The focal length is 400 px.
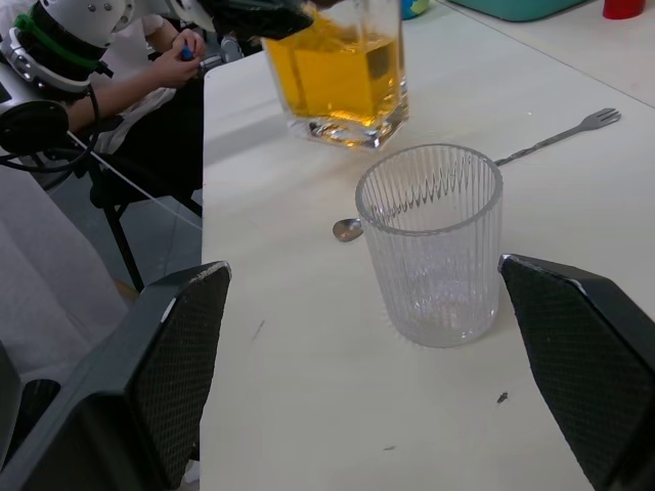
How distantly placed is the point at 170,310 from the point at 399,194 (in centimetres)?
17.1

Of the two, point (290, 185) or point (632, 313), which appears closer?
point (632, 313)

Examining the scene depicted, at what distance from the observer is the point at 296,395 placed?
0.23 m

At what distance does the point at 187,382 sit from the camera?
0.243 feet

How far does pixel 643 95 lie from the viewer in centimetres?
33.8

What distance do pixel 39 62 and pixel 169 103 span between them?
905mm

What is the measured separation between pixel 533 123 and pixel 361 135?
5.94 inches

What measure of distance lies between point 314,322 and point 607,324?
20.7 centimetres

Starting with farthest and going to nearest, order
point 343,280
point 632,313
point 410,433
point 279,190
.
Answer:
point 279,190 > point 343,280 > point 410,433 > point 632,313

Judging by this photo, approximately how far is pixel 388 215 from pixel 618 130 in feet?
0.76

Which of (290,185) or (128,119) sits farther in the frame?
(128,119)

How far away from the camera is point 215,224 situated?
36.6 centimetres

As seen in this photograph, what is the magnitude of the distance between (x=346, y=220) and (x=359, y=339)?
0.11m

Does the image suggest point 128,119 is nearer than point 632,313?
No

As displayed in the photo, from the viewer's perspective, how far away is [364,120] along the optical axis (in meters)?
0.35

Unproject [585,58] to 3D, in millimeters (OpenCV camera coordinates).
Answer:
(265, -188, 403)

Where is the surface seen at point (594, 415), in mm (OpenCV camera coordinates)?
(47, 30, 70)

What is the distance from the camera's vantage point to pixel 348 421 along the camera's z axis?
0.21m

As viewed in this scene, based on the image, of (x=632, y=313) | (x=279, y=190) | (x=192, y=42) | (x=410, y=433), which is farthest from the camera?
(x=192, y=42)

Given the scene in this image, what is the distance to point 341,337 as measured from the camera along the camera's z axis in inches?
9.81

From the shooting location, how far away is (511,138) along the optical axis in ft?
1.12

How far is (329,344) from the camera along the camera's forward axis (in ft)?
0.81

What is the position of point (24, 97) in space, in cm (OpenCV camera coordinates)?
(-24.2, -11.7, 31.9)
